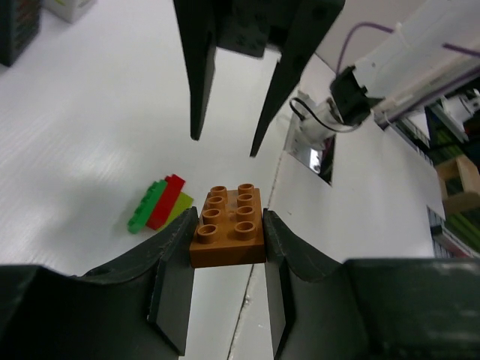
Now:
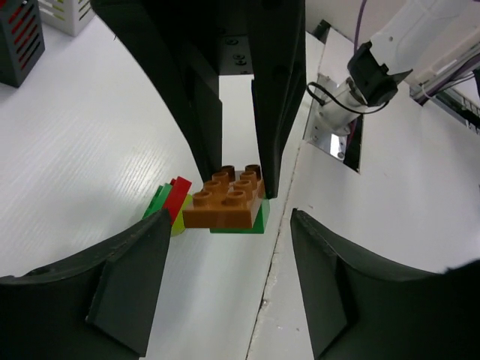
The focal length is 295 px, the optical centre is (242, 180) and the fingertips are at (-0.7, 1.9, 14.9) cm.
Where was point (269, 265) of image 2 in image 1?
[251, 266]
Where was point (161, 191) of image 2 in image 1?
[156, 187]
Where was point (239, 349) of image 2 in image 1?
[223, 345]
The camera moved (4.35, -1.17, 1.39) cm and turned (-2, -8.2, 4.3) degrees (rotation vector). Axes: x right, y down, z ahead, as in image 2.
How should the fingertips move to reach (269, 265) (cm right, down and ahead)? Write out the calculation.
In image 1: (251, 266)
Lens distortion: small
Corrected for the turn = (251, 266) rotated by (2, 8.2, -4.3) degrees = (300, 254)
Parallax in x = 300 - 269 = 31 px
Pixels from centre = 300 - 242 = 58 px
Depth = (focal length * move right - pixels from centre * move ahead) / parallax = (295 * 4.35 - 58 * 1.39) / 31 = (1283.25 - 80.62) / 31 = 1202.63 / 31 = 38.8 cm
Right of the camera ~ 3.5 cm
Down from the camera ~ 11.3 cm
Offset = (right, down, depth) - fingertips = (3.5, 11.3, 38.8) - (-0.7, 1.9, 14.9) = (4.2, 9.4, 23.9) cm
Between the fingers? no
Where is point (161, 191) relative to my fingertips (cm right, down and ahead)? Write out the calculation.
In image 1: (156, 187)
Lens distortion: small
Corrected for the turn = (156, 187) rotated by (2, 8.2, -4.3) degrees = (201, 181)
Parallax in x = 201 - 161 = 40 px
Pixels from centre = 201 - 242 = -41 px
Depth = (focal length * move right - pixels from centre * move ahead) / parallax = (295 * 4.35 - (-41) * 1.39) / 40 = (1283.25 - (-56.99)) / 40 = 1340.24 / 40 = 33.5 cm
Right of the camera = (x - centre x) * depth / focal length = (161 - 242) * 33.5 / 295 = -9.2 cm
Down from the camera = (y - centre y) * depth / focal length = (191 - 180) * 33.5 / 295 = 1.2 cm
Offset = (right, down, depth) - fingertips = (-9.2, 1.2, 33.5) - (-0.7, 1.9, 14.9) = (-8.5, -0.7, 18.6) cm
Between the fingers? no
